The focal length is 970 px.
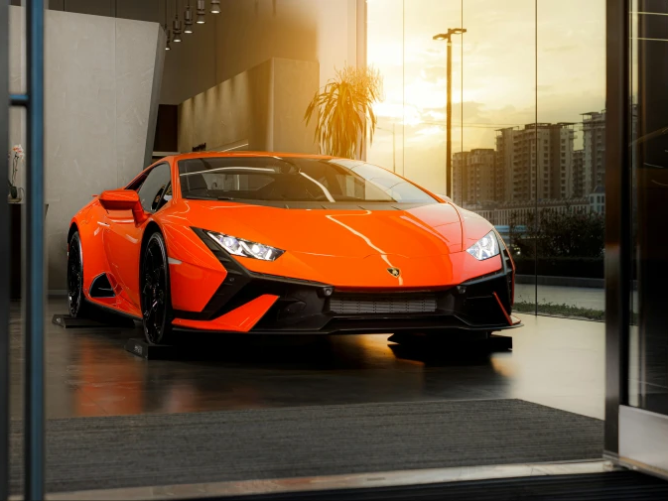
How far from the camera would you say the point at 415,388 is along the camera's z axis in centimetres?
366

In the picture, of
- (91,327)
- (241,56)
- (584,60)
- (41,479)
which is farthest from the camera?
(241,56)

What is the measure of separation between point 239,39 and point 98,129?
5171 millimetres

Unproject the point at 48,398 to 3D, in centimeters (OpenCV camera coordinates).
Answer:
(-99, 51, 336)

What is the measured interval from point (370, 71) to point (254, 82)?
5.85 feet

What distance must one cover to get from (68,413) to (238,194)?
6.12 feet

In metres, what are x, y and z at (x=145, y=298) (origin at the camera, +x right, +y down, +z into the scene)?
(-0.90, 0.23, 4.61)

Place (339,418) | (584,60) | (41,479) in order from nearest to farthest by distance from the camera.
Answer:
(41,479) < (339,418) < (584,60)

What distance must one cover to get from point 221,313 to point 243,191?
2.96 feet

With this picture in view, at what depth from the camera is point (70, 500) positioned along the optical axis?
6.54 ft

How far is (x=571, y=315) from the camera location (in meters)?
7.72

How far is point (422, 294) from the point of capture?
4.14 m

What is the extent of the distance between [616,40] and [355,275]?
1.81m

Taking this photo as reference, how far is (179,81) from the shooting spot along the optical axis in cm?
1592

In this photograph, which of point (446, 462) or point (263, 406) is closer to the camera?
point (446, 462)

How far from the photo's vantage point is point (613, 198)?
8.13 feet

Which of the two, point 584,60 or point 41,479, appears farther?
point 584,60

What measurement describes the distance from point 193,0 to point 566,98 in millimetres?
8060

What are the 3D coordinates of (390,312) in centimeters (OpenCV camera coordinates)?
(24, 26, 410)

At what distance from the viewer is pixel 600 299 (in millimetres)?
7490

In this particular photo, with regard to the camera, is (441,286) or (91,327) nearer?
(441,286)

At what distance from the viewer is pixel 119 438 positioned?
2.65 metres

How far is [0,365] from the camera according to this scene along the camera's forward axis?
151 cm
